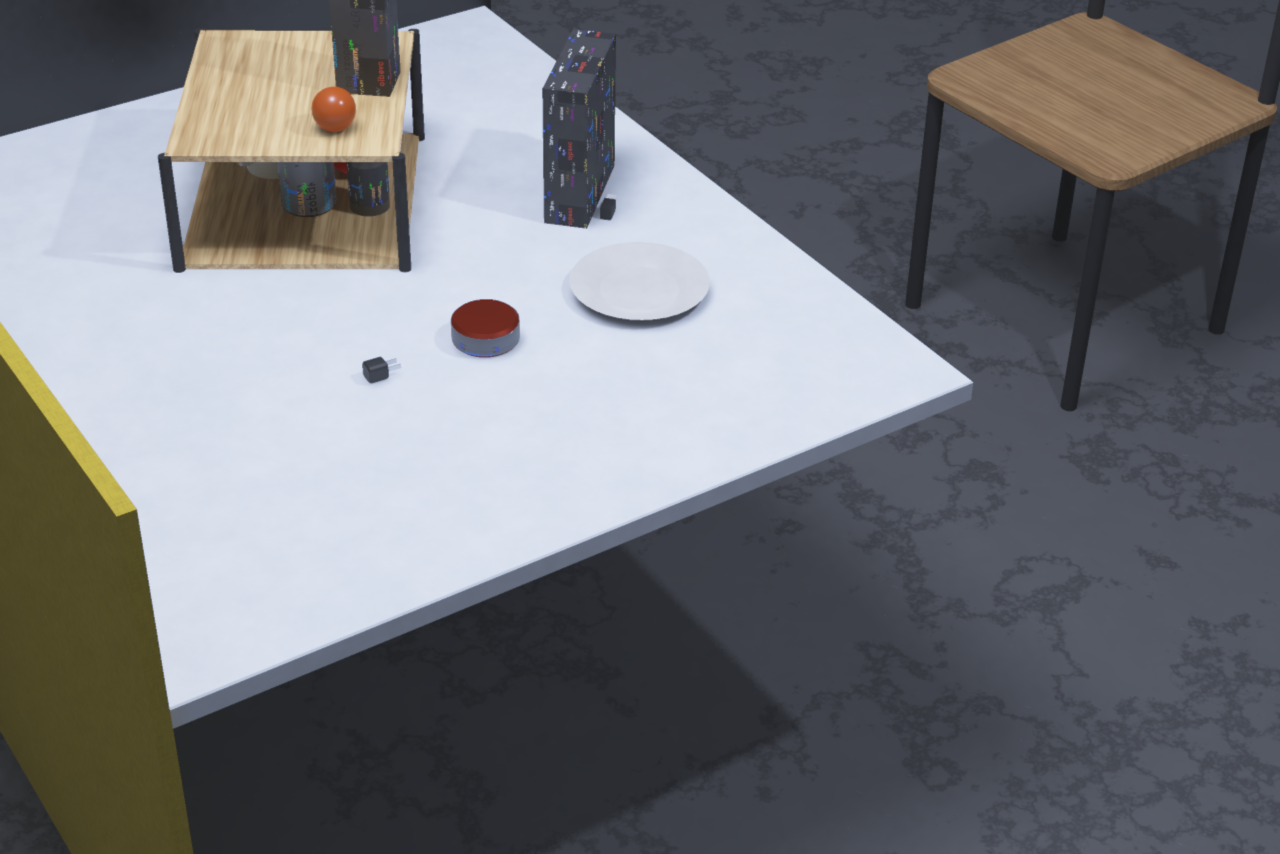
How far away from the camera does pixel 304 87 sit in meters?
2.820

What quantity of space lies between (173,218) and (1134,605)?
1.527 meters

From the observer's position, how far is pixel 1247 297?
3.901 meters

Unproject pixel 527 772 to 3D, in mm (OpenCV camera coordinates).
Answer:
(-154, 473, 2940)

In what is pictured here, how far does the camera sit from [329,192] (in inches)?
112.56

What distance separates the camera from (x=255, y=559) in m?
2.327

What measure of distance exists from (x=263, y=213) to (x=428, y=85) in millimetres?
424

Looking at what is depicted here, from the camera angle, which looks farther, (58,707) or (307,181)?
(307,181)

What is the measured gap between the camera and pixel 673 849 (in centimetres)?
283.5

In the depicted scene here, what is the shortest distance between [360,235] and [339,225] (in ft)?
0.127

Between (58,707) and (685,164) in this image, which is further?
(685,164)

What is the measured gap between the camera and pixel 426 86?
125.10 inches

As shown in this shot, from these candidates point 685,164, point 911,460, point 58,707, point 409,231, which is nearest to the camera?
point 58,707

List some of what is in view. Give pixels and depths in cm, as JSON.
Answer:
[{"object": "box", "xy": [579, 128], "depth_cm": 278.0}, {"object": "plate", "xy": [639, 280], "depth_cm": 276.7}]

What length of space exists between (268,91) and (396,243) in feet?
0.850

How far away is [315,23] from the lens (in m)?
3.232

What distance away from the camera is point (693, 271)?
2.770 m

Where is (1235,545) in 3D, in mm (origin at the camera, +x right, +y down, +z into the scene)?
(929, 185, 3347)
